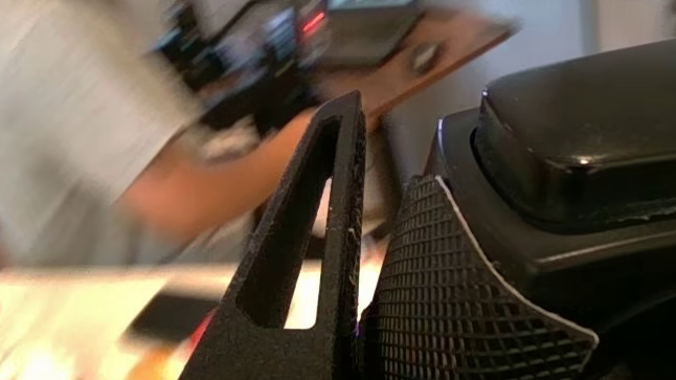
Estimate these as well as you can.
**Question:** For this image, determine the depth of the spot at pixel 341,1. Roughly is fine.
**Answer:** It's roughly 60 inches from the lens.

**Question:** Say which is more distant from the camera: the spot at pixel 485,39 or the spot at pixel 7,92.
**Answer:** The more distant is the spot at pixel 485,39.

**Question:** How far does the spot at pixel 26,297 lie from the point of view of this shot? Roughly is fine.
**Answer:** That's 34 inches.

**Question:** What is the distance between the spot at pixel 26,297 and the spot at pixel 7,92, measured point to point? Roughly is fine.
**Answer:** Around 10 inches, point to point.

**Question:** Calculate the distance from the spot at pixel 75,379 to the spot at pixel 485,39. Roughly is fine.
**Answer:** About 37 inches.

**Question:** What's the 3D distance the spot at pixel 292,36 to the spot at pixel 8,353? Roughly is fine.
**Answer:** Estimated: 27 inches.

